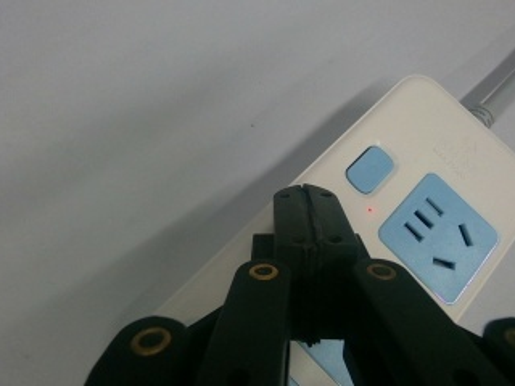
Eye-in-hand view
If the power strip were shoved to the right across the picture, would it head toward the middle or the edge? Answer in JSON. -> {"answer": "the edge"}
To put the blue switch dead centre, is aiming the camera a bit more to the right the correct fix? Answer in JSON. -> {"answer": "yes"}
